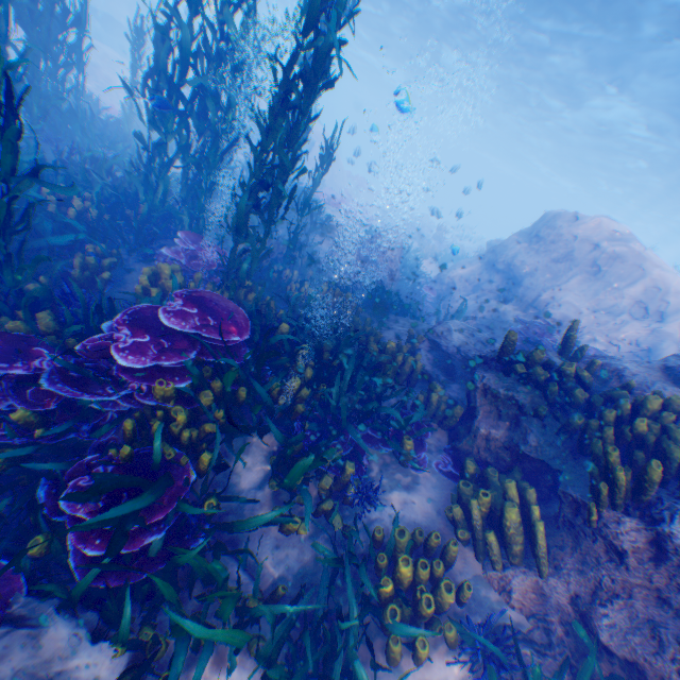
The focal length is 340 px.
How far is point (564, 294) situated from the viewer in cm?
1165

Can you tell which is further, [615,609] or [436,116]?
[436,116]

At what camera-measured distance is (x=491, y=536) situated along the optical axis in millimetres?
3705

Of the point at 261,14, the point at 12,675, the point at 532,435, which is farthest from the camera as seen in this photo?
the point at 261,14

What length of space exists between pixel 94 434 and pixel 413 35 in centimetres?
3499

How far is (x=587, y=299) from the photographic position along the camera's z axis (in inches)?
449

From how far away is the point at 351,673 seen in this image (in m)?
2.93

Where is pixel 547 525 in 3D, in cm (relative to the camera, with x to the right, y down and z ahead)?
(247, 220, 404)

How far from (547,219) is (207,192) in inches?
482

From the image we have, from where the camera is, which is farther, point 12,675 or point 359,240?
point 359,240

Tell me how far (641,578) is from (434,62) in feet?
125

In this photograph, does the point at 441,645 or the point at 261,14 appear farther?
the point at 261,14

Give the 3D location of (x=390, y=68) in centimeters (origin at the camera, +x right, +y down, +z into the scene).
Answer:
(578, -3109, 3894)

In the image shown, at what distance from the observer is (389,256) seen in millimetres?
13062

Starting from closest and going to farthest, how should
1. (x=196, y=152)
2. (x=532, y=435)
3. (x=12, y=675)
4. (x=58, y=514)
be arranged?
(x=12, y=675) → (x=58, y=514) → (x=532, y=435) → (x=196, y=152)

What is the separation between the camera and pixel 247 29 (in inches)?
219

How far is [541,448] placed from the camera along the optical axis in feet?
14.5

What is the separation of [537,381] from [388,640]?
349cm

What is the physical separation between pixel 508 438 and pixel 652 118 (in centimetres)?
2693

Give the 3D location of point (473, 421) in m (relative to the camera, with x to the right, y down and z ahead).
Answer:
(1.99, 1.21, 5.07)

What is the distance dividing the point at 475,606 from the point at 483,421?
222 cm

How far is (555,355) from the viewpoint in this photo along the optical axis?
17.1ft

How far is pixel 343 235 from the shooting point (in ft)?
53.2
